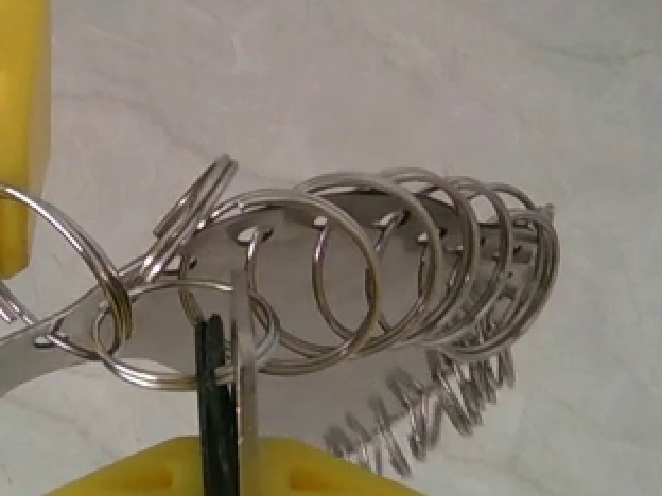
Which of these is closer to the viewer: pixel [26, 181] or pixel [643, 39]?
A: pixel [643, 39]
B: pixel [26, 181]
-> B
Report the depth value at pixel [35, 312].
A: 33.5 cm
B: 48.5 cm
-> B
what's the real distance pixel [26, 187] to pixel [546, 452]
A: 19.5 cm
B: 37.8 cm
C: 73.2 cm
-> B
